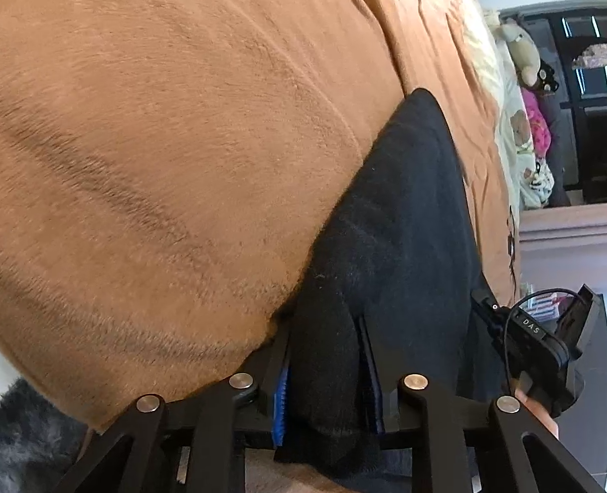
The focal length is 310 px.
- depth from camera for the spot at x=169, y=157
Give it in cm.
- Looks like 7.2 cm.
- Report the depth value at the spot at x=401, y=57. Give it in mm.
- It's roughly 211 mm from the lens.
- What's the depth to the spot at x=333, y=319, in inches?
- 3.9 in from the camera.
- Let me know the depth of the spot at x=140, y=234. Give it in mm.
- I'd say 65 mm.
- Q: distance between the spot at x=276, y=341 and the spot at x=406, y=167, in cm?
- Looks like 11.9 cm.
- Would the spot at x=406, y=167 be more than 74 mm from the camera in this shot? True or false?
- true
